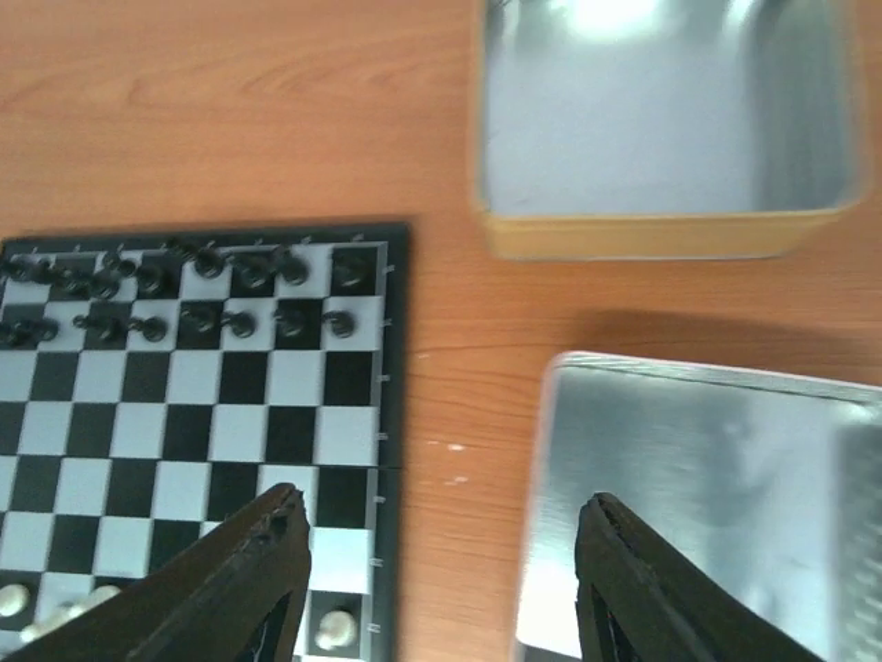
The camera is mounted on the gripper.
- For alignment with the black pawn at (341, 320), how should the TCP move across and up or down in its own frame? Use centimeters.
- left by 6.0 centimetres and down by 6.4 centimetres
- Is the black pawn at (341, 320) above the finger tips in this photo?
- yes
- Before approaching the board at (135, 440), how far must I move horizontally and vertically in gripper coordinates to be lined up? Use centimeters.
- left by 18.2 centimetres and down by 13.0 centimetres
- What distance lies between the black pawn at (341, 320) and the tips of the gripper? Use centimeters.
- 22.0 centimetres
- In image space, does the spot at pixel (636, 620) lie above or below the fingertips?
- below
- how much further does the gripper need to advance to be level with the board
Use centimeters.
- 17.4 centimetres
